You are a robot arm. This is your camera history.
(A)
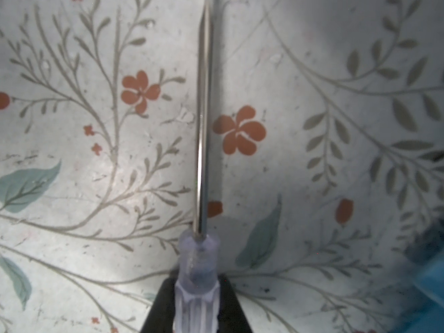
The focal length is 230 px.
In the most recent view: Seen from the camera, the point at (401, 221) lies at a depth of 92 mm.
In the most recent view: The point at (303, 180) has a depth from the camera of 85 mm.
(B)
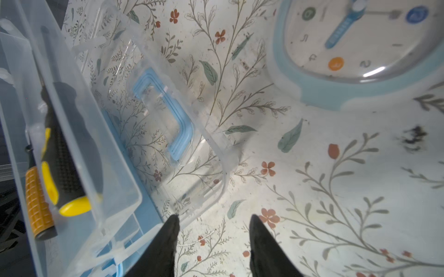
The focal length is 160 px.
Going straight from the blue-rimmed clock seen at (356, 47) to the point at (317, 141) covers 65 mm.
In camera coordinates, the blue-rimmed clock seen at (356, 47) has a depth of 93 mm.
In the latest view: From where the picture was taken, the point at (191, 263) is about 213 mm away.
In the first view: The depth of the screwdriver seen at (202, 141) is 76 mm.
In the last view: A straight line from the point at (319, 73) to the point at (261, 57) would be 62 mm long.
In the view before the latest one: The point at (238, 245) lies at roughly 91 mm from the camera.
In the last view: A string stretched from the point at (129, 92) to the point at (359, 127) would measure 297 mm.
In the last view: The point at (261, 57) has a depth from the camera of 149 mm.
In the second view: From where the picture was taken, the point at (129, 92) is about 263 mm away.
